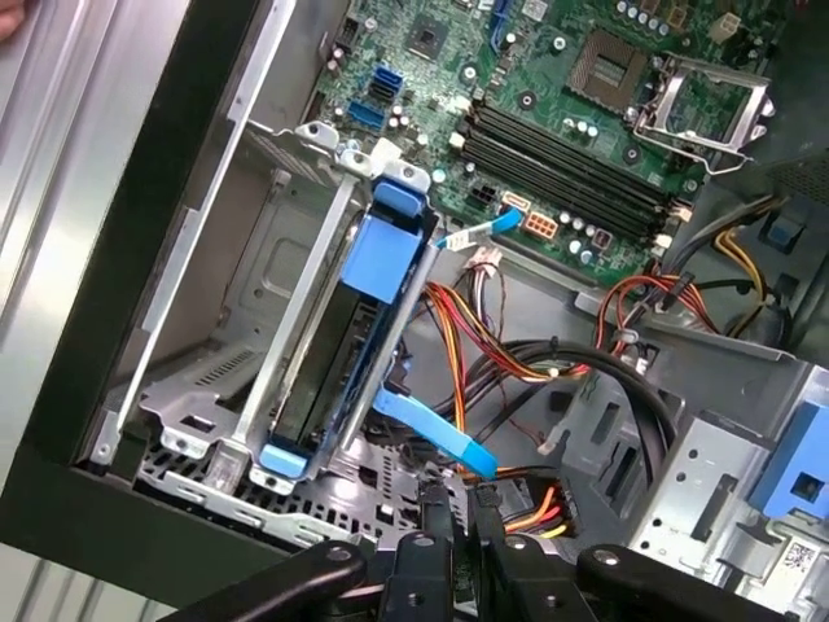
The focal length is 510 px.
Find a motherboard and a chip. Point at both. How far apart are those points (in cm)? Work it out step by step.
Motherboard: pixel (513, 97), depth ≈ 32.0 cm
Chip: pixel (609, 70), depth ≈ 32.1 cm
Difference in the image plane ≈ 6.3 cm
Depth difference = 32.1 - 32.0 = 0.1 cm
Distance = sqrt(difference in the image plane^2 + depth difference^2) = sqrt(6.3^2 + 0.1^2) = 6.3 cm
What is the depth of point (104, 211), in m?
0.334
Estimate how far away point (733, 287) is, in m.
0.350
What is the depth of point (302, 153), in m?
0.210
